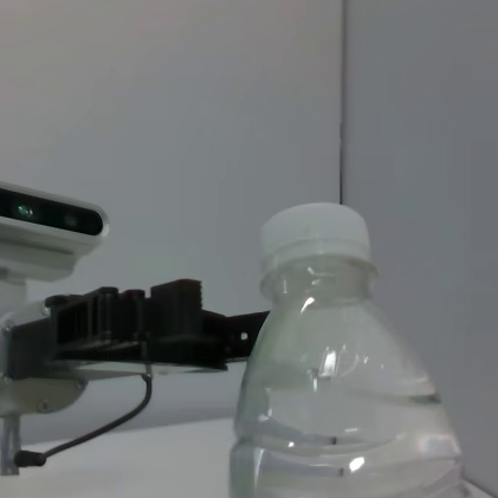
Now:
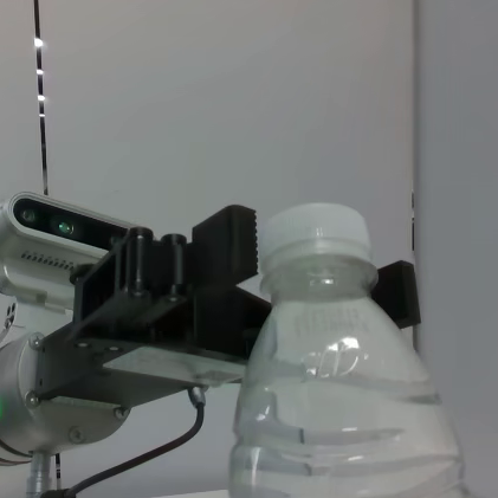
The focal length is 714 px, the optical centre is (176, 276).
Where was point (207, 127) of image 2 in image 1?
[154, 83]
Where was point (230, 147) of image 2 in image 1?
[176, 103]
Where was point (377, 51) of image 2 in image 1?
[317, 9]
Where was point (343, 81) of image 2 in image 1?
[284, 38]
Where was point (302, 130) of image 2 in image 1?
[244, 87]
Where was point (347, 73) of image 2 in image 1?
[287, 31]
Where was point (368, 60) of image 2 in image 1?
[308, 18]
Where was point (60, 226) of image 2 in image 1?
[20, 208]
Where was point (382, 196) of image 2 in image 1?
[319, 151]
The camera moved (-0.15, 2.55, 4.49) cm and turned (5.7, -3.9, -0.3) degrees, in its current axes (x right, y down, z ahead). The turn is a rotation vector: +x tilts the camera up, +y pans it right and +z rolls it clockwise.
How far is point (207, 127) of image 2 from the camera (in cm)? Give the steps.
Same point in image 1: (154, 83)
Lens distortion: small
With the camera's turn undone = (154, 83) rotated by (-5.7, 3.9, 0.3) degrees = (203, 157)
Disparity in y = 157 - 127 = 30 px
Pixels from centre = 157 - 276 = -119 px
Depth = (focal length * move down - pixels from centre * move ahead) / disparity = (714 * 2.55 - (-119) * 4.49) / 30 = (1820.7 - (-534.31)) / 30 = 2355.01 / 30 = 78.5 cm
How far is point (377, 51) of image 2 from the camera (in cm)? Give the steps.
Same point in image 1: (317, 9)
Lens distortion: small
With the camera's turn undone = (317, 9) rotated by (-5.7, 3.9, 0.3) degrees = (364, 85)
Disparity in y = 85 - 51 = 34 px
Pixels from centre = 85 - 276 = -191 px
Depth = (focal length * move down - pixels from centre * move ahead) / disparity = (714 * 2.55 - (-191) * 4.49) / 34 = (1820.7 - (-857.59)) / 34 = 2678.29 / 34 = 78.8 cm
